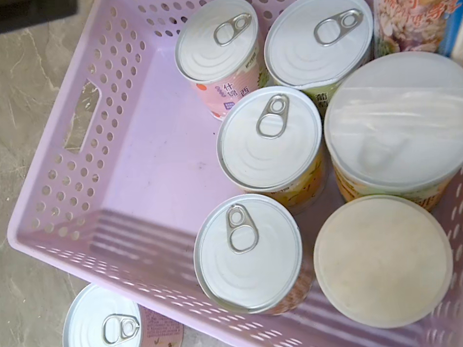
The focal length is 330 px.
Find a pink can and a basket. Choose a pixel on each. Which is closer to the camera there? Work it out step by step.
Pink can: at (220, 59), depth: about 27.2 cm
Basket: at (126, 183), depth: about 35.9 cm
Comparison: 27.2 < 35.9
Closer: pink can
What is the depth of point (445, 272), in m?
0.161
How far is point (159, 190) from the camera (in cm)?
33.9
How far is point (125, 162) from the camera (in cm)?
36.7
